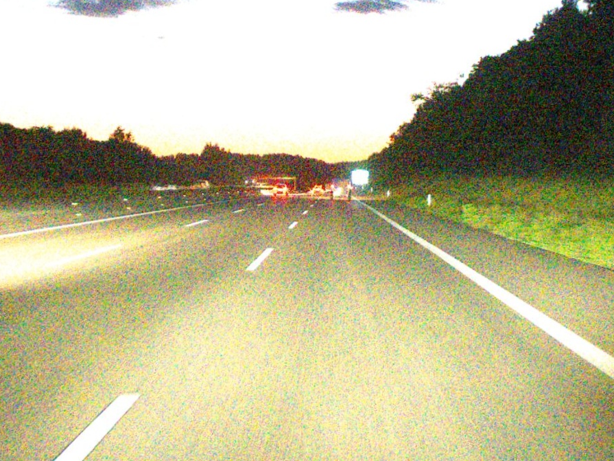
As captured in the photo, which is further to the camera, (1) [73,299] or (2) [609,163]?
(2) [609,163]

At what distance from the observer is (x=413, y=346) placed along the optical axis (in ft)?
34.5

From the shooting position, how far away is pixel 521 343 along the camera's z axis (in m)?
10.8

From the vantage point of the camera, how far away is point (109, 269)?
62.1 ft

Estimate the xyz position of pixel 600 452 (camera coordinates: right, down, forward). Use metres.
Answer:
(1.71, 1.23, 6.45)

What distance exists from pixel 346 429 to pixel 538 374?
8.62 ft

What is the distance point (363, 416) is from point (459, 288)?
924 cm

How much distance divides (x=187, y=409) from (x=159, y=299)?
7.01 metres

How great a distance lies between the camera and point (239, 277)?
59.1 ft

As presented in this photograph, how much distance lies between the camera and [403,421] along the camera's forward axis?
7.23m

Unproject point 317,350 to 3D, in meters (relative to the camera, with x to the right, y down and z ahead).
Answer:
(0.10, 1.05, 10.29)

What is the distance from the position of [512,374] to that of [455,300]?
5.67 m

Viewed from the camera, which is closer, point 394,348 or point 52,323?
point 394,348

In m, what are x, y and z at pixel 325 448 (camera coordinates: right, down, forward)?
(0.11, 1.21, 6.52)

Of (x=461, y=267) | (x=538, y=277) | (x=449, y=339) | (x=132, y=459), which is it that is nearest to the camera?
(x=132, y=459)

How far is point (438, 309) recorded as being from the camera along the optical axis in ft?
44.9

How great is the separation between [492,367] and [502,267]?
1139 centimetres

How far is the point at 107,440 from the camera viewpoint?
6672 millimetres

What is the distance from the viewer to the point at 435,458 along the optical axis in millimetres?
6245

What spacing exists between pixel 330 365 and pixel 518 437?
9.36 ft

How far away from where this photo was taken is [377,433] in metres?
6.94

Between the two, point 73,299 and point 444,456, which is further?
point 73,299

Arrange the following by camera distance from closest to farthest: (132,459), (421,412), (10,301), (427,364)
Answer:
(132,459), (421,412), (427,364), (10,301)
